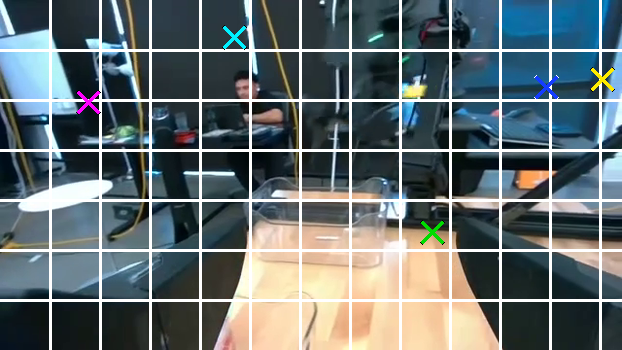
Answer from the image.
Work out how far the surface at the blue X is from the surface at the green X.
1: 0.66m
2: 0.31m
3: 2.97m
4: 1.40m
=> 3
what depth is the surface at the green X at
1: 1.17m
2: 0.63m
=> 2
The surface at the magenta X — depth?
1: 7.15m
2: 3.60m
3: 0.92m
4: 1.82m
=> 2
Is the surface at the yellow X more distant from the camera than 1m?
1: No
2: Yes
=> 2
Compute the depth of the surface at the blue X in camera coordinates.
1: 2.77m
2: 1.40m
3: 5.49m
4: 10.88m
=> 1
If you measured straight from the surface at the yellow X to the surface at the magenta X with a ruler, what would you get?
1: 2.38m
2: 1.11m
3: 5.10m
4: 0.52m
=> 3
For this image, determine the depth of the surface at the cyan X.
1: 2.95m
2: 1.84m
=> 1
